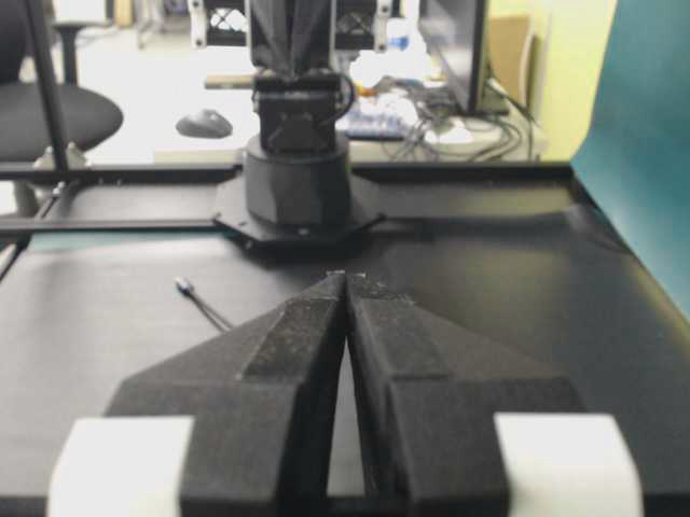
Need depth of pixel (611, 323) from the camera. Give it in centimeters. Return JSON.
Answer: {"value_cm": 55.0}
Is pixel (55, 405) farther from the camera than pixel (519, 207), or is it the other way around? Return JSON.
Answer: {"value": "pixel (519, 207)"}
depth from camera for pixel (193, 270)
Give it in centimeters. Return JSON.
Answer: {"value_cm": 60.1}
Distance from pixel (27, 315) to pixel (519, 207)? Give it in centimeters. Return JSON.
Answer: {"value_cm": 47.7}
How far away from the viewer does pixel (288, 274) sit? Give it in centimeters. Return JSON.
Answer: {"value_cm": 60.0}
